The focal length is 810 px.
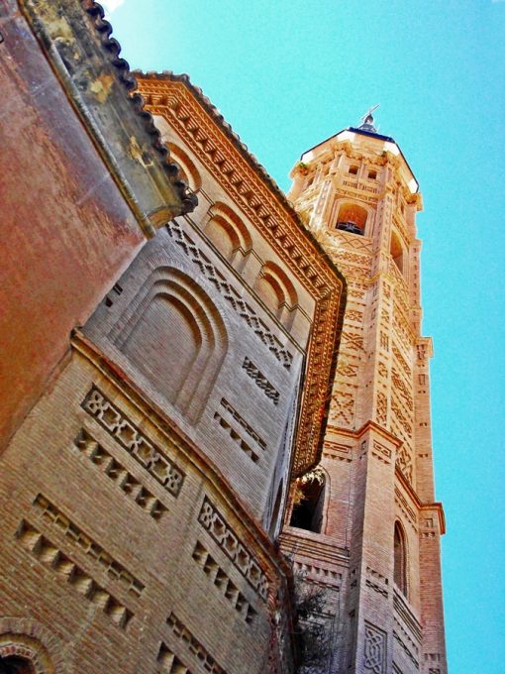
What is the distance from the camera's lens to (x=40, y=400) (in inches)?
226

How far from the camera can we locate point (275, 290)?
10789mm

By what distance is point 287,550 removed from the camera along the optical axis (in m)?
14.7

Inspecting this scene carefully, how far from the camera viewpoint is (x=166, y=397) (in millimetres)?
7590

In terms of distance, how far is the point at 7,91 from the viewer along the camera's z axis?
547 cm

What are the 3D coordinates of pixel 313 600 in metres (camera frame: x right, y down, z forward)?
(0.93, 4.01, 12.30)

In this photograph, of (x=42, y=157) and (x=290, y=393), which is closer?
(x=42, y=157)

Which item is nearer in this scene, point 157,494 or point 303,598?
point 157,494

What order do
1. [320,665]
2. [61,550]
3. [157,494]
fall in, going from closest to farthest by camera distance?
1. [61,550]
2. [157,494]
3. [320,665]

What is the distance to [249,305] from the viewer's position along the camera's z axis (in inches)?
380

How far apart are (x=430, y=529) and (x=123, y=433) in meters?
13.4

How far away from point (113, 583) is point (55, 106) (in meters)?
3.51

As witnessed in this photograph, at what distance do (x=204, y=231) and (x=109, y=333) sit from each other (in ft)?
9.49

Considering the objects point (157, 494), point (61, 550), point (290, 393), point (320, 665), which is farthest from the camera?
point (320, 665)

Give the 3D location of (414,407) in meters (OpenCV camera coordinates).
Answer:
(4.45, 1.95, 22.20)

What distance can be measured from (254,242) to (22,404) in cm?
569

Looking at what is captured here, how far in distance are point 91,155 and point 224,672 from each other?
4127 mm

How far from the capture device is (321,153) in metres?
34.4

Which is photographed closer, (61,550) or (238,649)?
(61,550)

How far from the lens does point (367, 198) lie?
99.2 feet

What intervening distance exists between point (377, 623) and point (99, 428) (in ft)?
29.6

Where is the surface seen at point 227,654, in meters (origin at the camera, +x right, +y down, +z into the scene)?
(-0.19, 2.42, 6.15)

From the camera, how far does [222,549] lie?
669 cm
